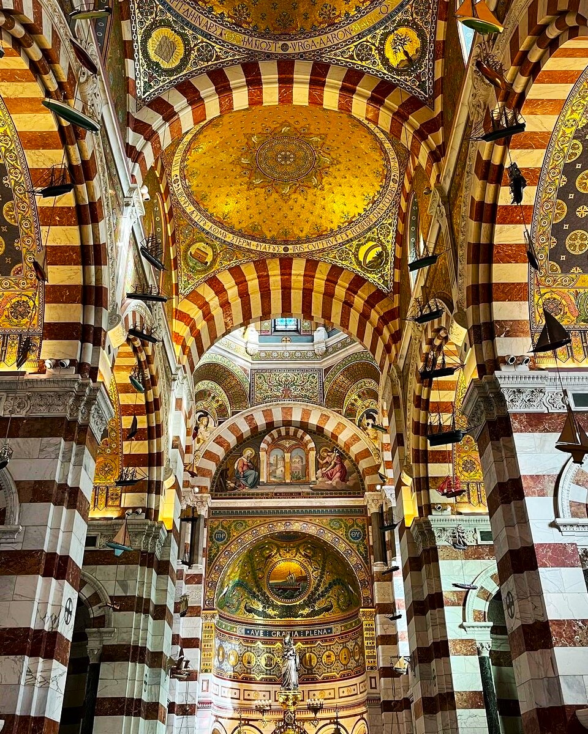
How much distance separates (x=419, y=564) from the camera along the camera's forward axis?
1237cm

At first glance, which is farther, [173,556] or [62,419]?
[173,556]

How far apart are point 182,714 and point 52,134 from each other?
14.1 metres

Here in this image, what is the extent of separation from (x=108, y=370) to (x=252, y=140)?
601cm

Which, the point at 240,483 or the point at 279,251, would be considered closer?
the point at 279,251

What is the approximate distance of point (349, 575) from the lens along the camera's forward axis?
21047mm

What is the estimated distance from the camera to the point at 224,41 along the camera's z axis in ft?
35.7

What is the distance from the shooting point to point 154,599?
38.4 feet

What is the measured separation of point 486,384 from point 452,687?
17.4 feet

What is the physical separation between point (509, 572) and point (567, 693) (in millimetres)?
1257

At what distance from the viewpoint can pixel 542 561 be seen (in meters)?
7.41

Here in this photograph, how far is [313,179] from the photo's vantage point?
13.8m

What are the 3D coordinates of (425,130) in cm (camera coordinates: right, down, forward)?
(193, -345, 1063)

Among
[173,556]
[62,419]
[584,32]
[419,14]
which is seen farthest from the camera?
[173,556]

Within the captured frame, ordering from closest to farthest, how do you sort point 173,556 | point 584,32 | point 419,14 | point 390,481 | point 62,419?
point 584,32, point 62,419, point 419,14, point 173,556, point 390,481

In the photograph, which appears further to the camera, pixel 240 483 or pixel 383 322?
pixel 240 483

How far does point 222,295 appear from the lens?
14.8 m

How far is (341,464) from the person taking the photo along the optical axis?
70.5 ft

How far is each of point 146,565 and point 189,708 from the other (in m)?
7.26

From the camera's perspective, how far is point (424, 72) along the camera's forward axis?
1066 centimetres

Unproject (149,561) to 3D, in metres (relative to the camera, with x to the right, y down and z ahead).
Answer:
(-2.34, 3.15, 11.77)

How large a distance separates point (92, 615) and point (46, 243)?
5.94 metres

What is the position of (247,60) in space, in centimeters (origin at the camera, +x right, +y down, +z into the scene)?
(-71, -467, 1109)
